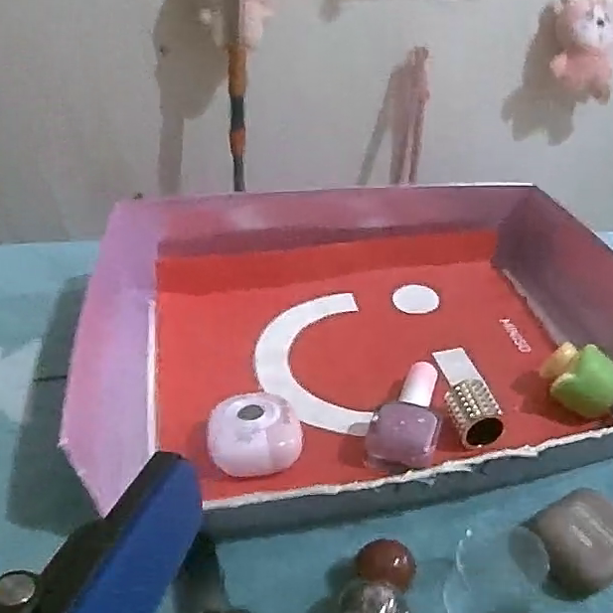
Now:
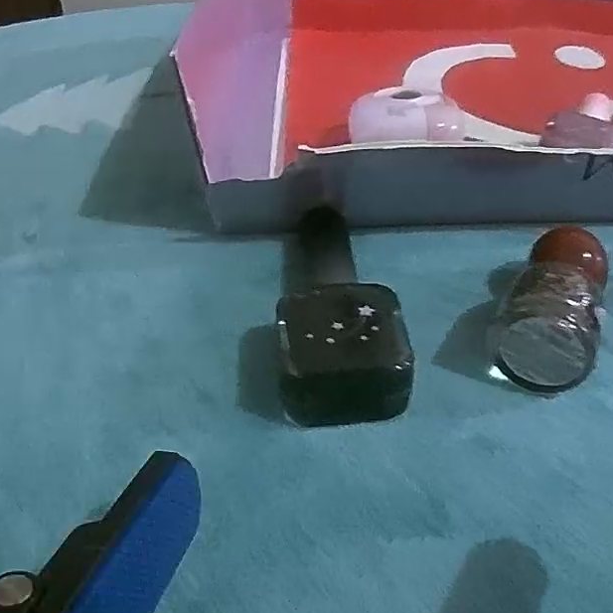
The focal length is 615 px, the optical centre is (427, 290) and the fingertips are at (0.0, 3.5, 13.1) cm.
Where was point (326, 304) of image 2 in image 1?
out of view
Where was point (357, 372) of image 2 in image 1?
out of view
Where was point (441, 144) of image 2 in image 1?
[277, 493]
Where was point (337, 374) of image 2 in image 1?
out of view
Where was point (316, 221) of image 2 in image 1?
[194, 551]
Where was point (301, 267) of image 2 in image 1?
[185, 586]
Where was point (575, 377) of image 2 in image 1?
out of view
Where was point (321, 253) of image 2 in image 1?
[200, 579]
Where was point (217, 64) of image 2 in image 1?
[101, 366]
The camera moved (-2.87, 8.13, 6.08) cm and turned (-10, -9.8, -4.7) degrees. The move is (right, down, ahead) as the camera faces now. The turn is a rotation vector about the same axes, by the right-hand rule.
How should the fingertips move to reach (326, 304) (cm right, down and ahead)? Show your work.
Match in image 1: out of view, so can't triangulate
Depth ≈ 16.4 cm
Right of the camera = (x − centre x) × depth ÷ focal length = (326 − 427) × 16.4 ÷ 615 = -2.7 cm
Down from the camera = (y − centre y) × depth ÷ focal length = (304 − 290) × 16.4 ÷ 615 = 0.4 cm
From the fingertips = (right, down, depth) − fingertips = (-2.7, 0.4, 16.4) − (0.0, 3.5, 13.1) = (-2.7, -3.1, 3.3) cm
Between the fingers? no
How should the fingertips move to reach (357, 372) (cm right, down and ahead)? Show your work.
Match in image 1: out of view, so can't triangulate
Depth ≈ 14.9 cm
Right of the camera = (x − centre x) × depth ÷ focal length = (357 − 427) × 14.9 ÷ 615 = -1.7 cm
Down from the camera = (y − centre y) × depth ÷ focal length = (372 − 290) × 14.9 ÷ 615 = 2.0 cm
From the fingertips = (right, down, depth) − fingertips = (-1.7, 2.0, 14.9) − (0.0, 3.5, 13.1) = (-1.7, -1.5, 1.8) cm
Between the fingers? no
